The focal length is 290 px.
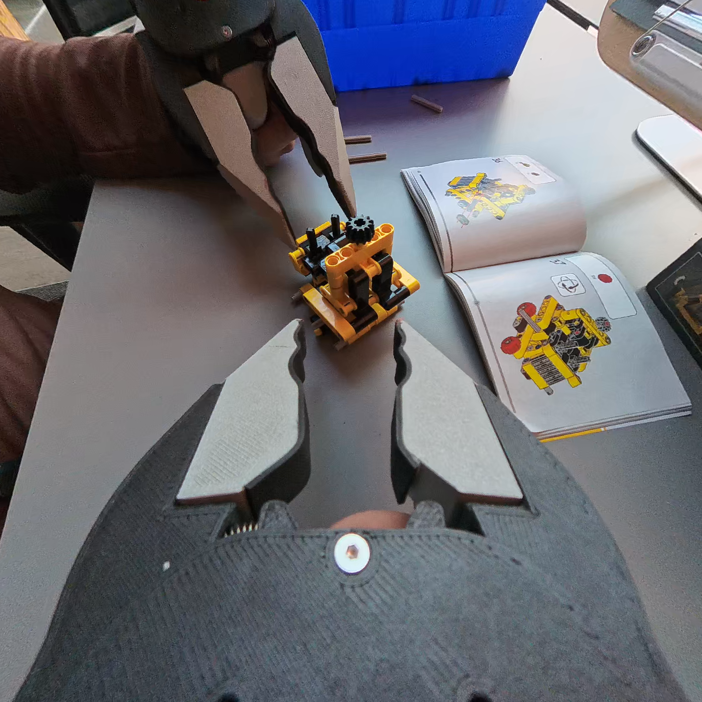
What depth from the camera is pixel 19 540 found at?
0.15 m

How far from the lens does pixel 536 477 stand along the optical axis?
6.7cm

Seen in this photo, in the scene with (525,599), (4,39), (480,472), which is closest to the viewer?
(525,599)

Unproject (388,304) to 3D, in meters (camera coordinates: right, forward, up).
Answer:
(0.021, 0.166, 0.027)

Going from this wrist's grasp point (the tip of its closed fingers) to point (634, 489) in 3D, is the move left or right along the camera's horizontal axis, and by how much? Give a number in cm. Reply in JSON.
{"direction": "right", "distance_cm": 14.0}

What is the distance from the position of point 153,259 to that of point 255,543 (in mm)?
246

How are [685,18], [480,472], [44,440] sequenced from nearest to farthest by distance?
[480,472], [44,440], [685,18]

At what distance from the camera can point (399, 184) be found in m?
0.26

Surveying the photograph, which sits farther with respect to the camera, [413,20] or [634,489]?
[413,20]

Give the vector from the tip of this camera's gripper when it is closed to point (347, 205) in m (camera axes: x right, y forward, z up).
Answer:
(-0.002, 0.039, 0.080)

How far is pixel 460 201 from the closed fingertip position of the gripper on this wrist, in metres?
0.14

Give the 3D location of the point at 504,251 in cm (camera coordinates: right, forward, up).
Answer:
(10.7, 20.6, 7.0)

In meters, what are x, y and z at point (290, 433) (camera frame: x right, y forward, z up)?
(-0.016, 0.076, -0.021)

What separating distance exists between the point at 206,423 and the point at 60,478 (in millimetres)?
150

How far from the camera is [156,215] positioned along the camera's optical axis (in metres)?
0.25

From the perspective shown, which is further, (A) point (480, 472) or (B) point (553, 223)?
(B) point (553, 223)

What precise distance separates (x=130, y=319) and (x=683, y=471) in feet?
1.09

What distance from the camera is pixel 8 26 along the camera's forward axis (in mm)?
646

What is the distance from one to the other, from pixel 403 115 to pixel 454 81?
3.41 inches

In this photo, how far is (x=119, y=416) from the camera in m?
0.17

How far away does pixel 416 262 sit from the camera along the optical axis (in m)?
0.22

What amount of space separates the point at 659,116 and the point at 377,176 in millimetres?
287

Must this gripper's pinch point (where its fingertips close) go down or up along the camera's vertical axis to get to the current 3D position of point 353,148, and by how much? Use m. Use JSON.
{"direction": "up", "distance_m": 0.179}

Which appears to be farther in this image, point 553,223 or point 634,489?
point 553,223

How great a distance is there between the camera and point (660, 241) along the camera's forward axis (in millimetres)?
215

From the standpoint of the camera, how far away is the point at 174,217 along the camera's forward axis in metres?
0.25
